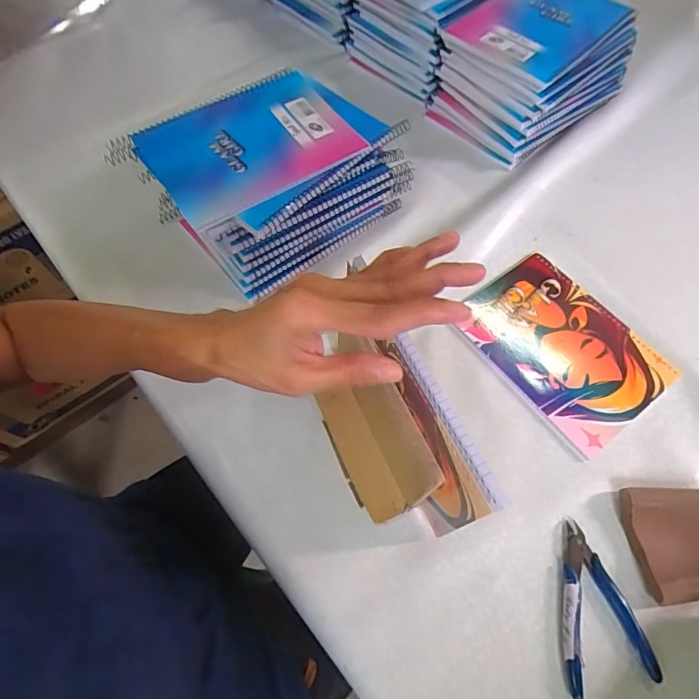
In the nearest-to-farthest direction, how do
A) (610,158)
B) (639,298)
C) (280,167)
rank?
(280,167) → (639,298) → (610,158)

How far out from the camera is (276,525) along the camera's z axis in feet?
1.31

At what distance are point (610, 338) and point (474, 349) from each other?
14.5cm

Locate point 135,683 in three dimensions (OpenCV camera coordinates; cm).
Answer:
(-11.9, 18.6, 25.2)

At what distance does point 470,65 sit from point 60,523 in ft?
2.09

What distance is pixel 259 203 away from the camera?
0.43 metres

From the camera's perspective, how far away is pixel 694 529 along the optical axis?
0.38 metres

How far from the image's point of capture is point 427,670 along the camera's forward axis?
0.35 m

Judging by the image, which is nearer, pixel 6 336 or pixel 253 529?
pixel 6 336

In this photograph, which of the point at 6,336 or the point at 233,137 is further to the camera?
the point at 233,137

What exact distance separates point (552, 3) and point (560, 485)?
0.58 metres

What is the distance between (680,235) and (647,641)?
0.46m

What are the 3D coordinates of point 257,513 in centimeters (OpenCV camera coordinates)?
(-8.2, 14.7, 40.5)

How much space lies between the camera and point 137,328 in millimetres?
311

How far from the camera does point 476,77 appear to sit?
22.29 inches

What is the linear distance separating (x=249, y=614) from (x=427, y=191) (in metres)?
0.55

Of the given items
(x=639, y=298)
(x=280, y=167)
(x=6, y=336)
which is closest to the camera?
(x=6, y=336)

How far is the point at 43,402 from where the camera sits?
3.585 feet

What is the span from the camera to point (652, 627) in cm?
37.0

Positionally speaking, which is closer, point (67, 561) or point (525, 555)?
point (67, 561)

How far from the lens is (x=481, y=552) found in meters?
0.39

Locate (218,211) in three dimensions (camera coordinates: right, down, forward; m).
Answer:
(-0.121, -0.127, 0.419)

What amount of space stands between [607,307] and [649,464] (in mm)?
172
